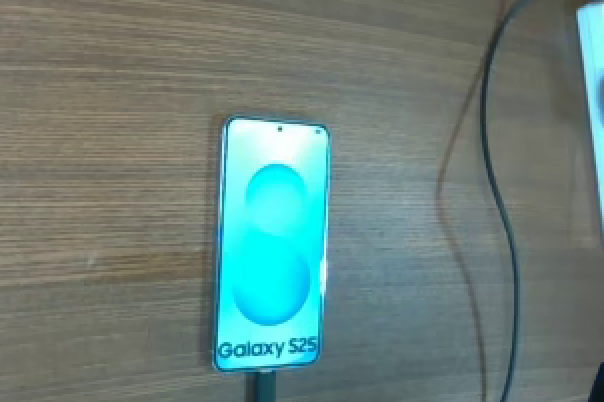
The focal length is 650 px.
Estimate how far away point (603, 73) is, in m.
0.511
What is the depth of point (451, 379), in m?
0.457
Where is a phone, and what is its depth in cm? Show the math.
Pixel: (273, 171)
Opposite edges: (268, 368), (277, 120)
Apparent size = sqrt((277 - 268)^2 + (368 - 120)^2) = 248 px
Real size: about 14.5 cm
Distance from the camera = focal length * real size / apparent size = 650 * 14.5 / 248 = 38.0 cm
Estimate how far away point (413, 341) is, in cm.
44.1
